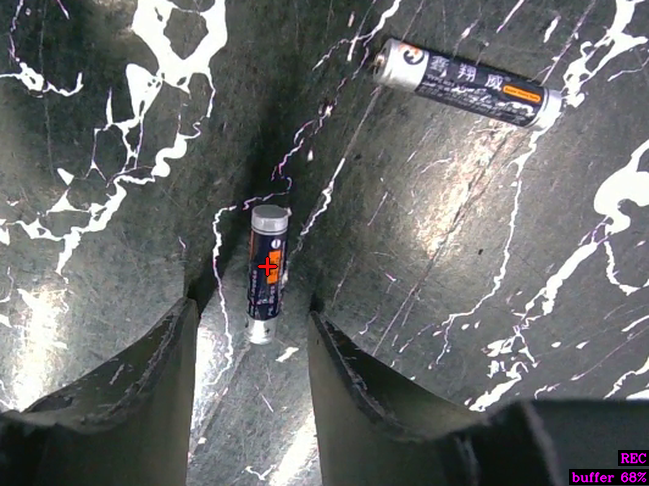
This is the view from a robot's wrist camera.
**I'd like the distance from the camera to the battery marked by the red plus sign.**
13 centimeters

